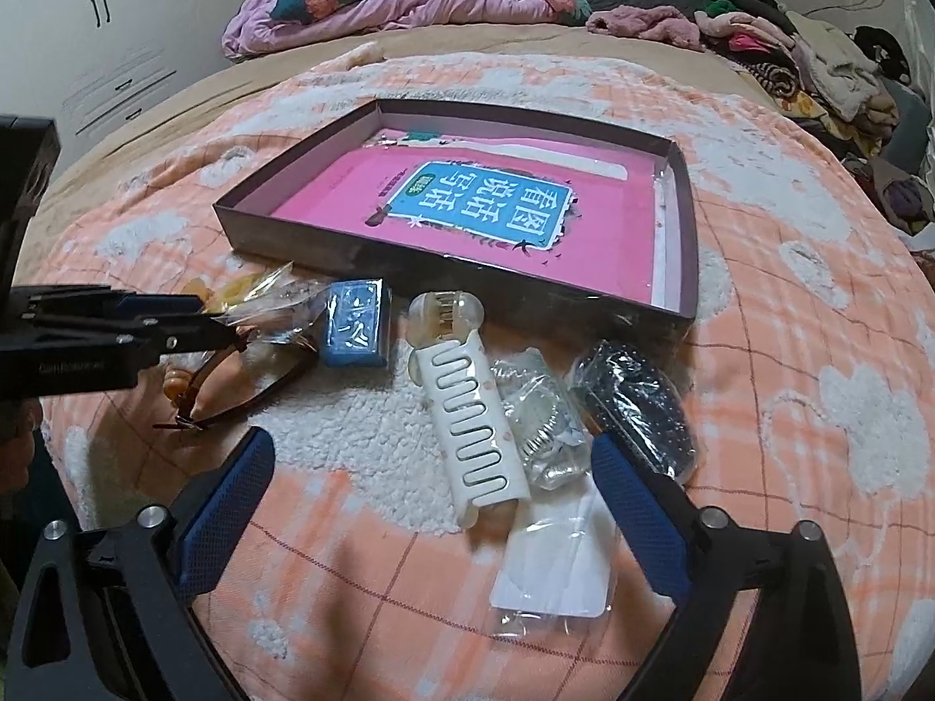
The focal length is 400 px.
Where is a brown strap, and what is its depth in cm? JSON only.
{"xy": [236, 390], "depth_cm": 19.5}
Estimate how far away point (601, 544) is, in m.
0.117
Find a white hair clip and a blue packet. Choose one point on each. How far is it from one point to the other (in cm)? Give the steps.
White hair clip: pixel (470, 423), depth ≈ 14.1 cm
Blue packet: pixel (356, 322), depth ≈ 18.9 cm
Difference across the image ≈ 6.2 cm
Depth difference = 18.9 - 14.1 = 4.8 cm
Distance = √(difference across the image² + depth difference²) = √(6.2² + 4.8²) = 7.8 cm
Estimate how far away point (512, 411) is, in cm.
15.4
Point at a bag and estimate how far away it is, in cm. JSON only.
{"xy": [269, 297], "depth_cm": 19.1}
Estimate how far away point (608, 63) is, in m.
0.585
